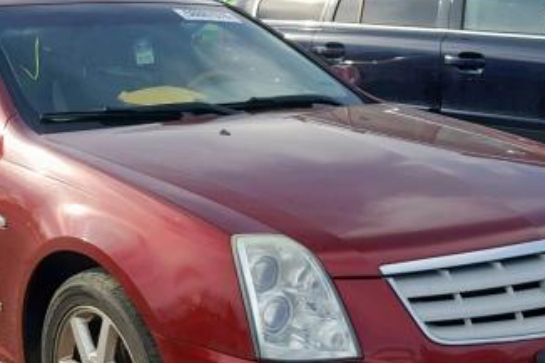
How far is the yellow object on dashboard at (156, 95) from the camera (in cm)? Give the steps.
Edges: (118, 99), (202, 93)
Physical size: about 31.4 cm
Apparent size = sqrt((202 - 118)^2 + (99 - 93)^2) = 84 px
Focal length: about 1040 px
Depth = focal length * physical size / apparent size = 1040 * 31.4 / 84 = 388.8 cm
